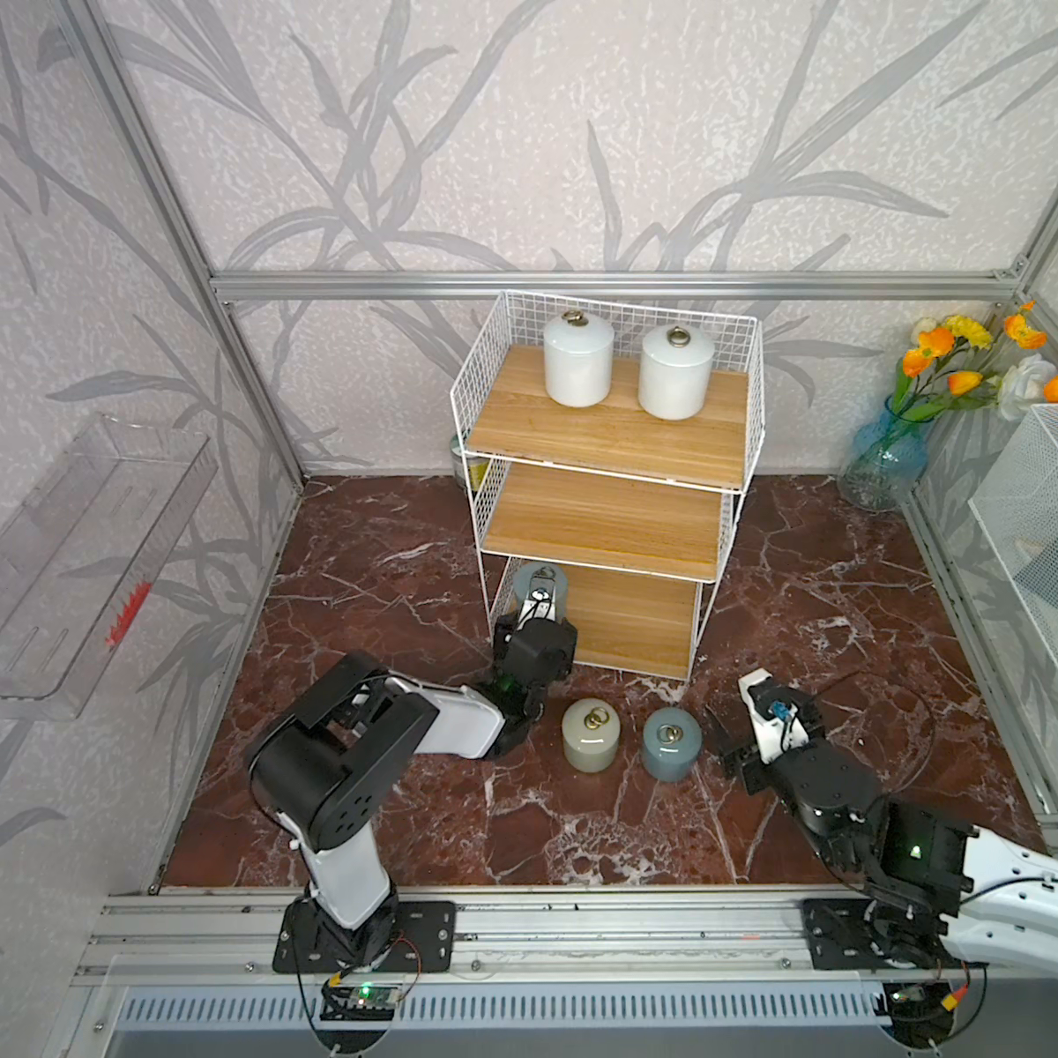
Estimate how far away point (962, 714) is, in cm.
93.3
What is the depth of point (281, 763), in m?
0.489
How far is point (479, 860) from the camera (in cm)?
80.9
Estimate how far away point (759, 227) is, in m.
0.922
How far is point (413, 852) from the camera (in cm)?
81.3
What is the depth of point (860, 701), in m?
0.943
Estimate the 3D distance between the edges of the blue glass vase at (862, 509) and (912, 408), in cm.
19.9
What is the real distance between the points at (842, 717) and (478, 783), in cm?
52.2
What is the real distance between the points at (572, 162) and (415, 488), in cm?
61.9
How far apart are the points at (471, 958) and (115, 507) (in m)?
0.664
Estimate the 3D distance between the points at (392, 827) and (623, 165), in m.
0.917
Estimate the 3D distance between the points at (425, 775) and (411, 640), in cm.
22.0
